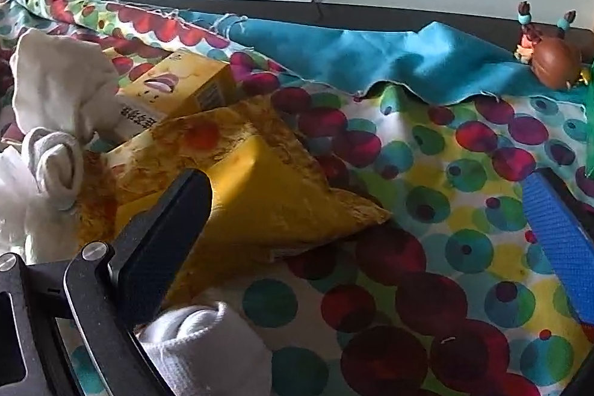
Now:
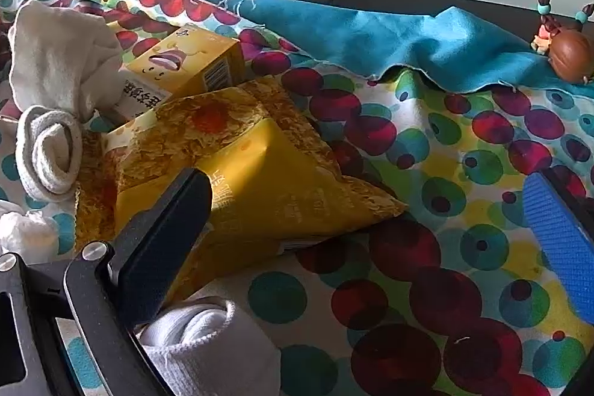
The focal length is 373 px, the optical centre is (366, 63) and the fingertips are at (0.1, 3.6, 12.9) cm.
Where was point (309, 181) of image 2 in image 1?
[295, 192]
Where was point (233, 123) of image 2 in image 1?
[224, 140]
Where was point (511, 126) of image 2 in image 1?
[494, 134]
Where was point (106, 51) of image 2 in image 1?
[103, 76]
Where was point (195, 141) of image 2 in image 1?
[188, 158]
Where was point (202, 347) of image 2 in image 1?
[194, 341]
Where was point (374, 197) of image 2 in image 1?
[359, 206]
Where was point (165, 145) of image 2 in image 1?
[161, 163]
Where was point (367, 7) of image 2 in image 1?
[352, 26]
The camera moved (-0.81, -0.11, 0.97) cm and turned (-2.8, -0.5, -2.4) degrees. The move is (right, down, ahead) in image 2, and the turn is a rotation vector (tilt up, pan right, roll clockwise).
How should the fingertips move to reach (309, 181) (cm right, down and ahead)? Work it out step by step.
Same point in image 1: (295, 192)
Lens distortion: too large to triangulate
Depth ≈ 13.8 cm
Right of the camera ≈ -2.2 cm
Down from the camera ≈ 4.5 cm
From the fingertips = (right, down, depth) − fingertips = (-2.2, 4.5, 13.8) − (0.1, 3.6, 12.9) = (-2.3, 0.9, 0.9) cm
If I closed now, would that point be between the fingertips? maybe
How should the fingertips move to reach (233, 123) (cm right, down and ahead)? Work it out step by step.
Same point in image 1: (224, 140)
Lens distortion: small
With the camera's turn undone = (224, 140) rotated by (2.8, 0.5, 2.4) degrees = (226, 115)
Disparity in y = 115 − 123 = -8 px, too small to triangulate
Depth ≈ 16.1 cm
Right of the camera ≈ -6.0 cm
Down from the camera ≈ 2.7 cm
From the fingertips = (right, down, depth) − fingertips = (-6.0, 2.7, 16.1) − (0.1, 3.6, 12.9) = (-6.1, -0.9, 3.2) cm
If I closed now, would that point be between the fingertips? no
